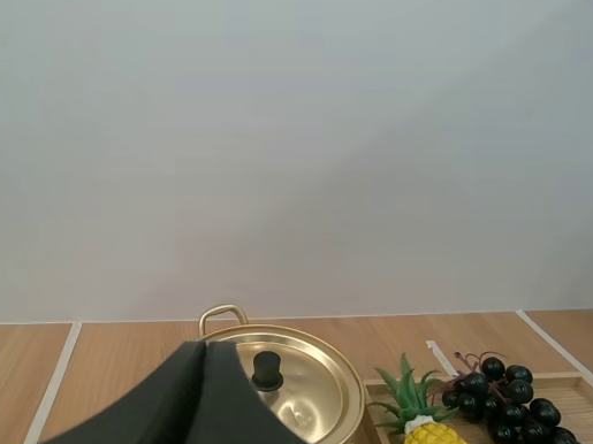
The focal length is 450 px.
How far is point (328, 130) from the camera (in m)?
0.488
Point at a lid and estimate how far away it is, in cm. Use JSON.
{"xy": [306, 382], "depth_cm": 39.0}
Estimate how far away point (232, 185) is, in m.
0.509
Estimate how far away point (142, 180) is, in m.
0.495
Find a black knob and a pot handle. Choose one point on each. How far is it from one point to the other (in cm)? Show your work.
Black knob: at (267, 380), depth ≈ 37.3 cm
Pot handle: at (219, 308), depth ≈ 45.8 cm
Difference in the image plane ≈ 6.8 cm
Depth difference = 45.8 - 37.3 = 8.5 cm
Distance = √(difference in the image plane² + depth difference²) = √(6.8² + 8.5²) = 10.9 cm
